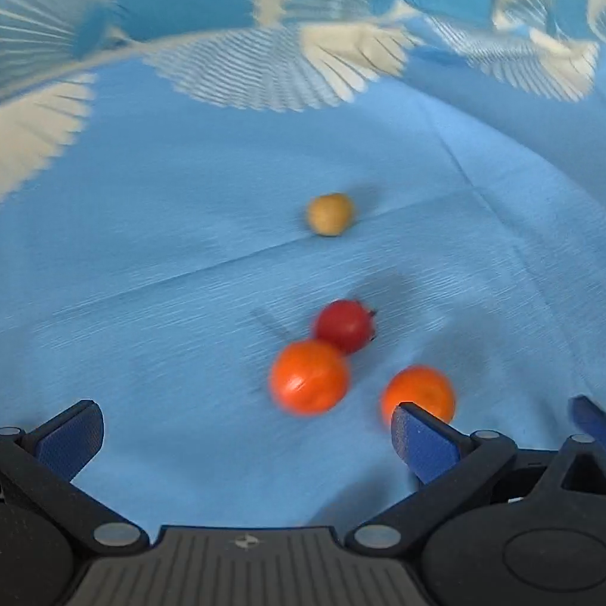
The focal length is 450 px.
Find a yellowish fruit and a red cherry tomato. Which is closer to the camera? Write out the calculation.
Yellowish fruit: at (330, 216), depth ~ 25.2 cm
Red cherry tomato: at (343, 323), depth ~ 21.8 cm
Comparison: 21.8 < 25.2
Answer: red cherry tomato
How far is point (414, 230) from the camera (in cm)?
26.6
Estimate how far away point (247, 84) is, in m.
0.321
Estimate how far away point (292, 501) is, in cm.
19.8
